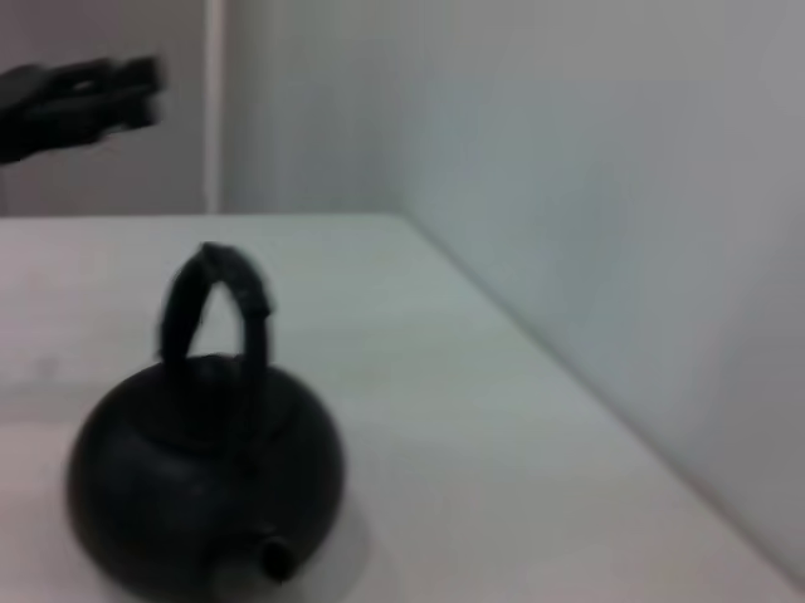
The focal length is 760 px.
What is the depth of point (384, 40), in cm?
83.1
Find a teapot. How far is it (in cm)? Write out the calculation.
Pixel: (200, 464)
Edges: (108, 394), (344, 478)
Span in the image = √((344 − 108)² + (478 − 394)²) = 251 px
Actual span ≈ 11.1 cm
Distance = focal length × actual span / span in the image = 760 × 11.1 / 251 = 33.6 cm
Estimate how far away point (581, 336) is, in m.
0.573
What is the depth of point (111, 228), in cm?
66.4
